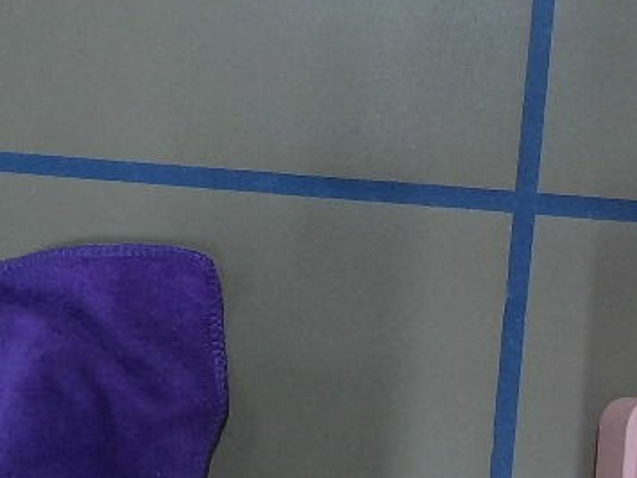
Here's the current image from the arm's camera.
- I want to know how far pixel (491, 475) is from the camera. Round it. Say it as you would aloud.
- Thirty-seven centimetres
- Tell me the distance from the viewpoint to pixel (129, 29). Round it. Say it as you would aloud.
- Forty-two centimetres
- Where along the depth axis is pixel (374, 119), counting from the camera? Round it. Say it as you would aloud.
- Thirty-nine centimetres
- I want to know how far pixel (537, 349) is from the camera. Round it. Say it as you would aloud.
- Thirty-seven centimetres
- Pixel (84, 468) — depth? Round it. Say it as you would aloud.
- Thirty-five centimetres
- How far would I have to move to get from pixel (84, 468) to pixel (537, 349) in a straight line? Round it. Say it as you would aloud.
- Twenty centimetres
